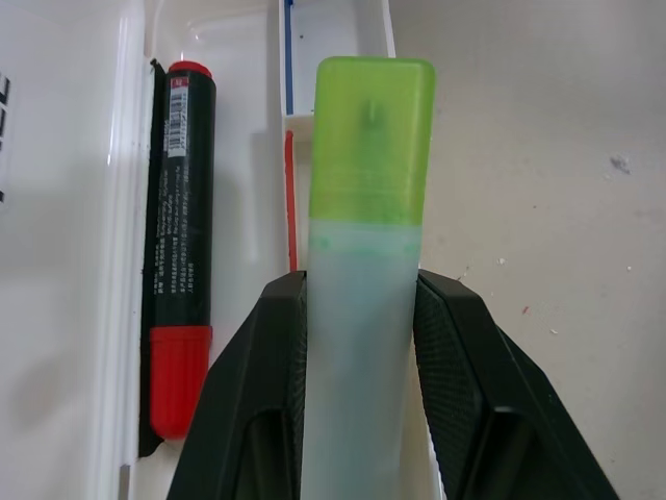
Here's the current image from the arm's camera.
Question: Would a 0.05m slot accommodate the lid at <373, 101> widthwise? Write 1 for yes and 0 for no.
Answer: 1

